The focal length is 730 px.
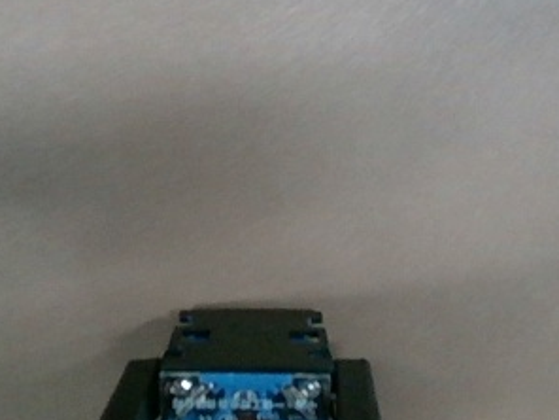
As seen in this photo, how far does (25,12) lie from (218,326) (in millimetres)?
77

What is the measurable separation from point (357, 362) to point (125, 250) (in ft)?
0.183

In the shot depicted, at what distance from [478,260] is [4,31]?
11.4 centimetres

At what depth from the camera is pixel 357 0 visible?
0.490 feet

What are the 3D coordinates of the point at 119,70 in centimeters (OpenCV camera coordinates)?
(-3.3, -2.9, 15.2)

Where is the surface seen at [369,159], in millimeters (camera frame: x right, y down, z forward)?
(20, -11, 158)

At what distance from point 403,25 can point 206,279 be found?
7.0 centimetres

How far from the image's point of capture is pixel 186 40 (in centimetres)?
15.1

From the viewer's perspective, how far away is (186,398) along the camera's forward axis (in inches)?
5.53

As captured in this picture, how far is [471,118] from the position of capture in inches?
6.17

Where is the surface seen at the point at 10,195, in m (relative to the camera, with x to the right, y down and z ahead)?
(-0.058, -0.003, 0.158)

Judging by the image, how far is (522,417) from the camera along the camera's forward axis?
176 mm

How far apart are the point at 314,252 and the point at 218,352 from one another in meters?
0.031

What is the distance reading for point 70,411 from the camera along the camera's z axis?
171 millimetres

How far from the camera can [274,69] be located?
0.501 ft

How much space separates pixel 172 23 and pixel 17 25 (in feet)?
0.105

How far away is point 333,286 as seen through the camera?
16.6 cm

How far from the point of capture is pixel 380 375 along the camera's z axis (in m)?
0.172
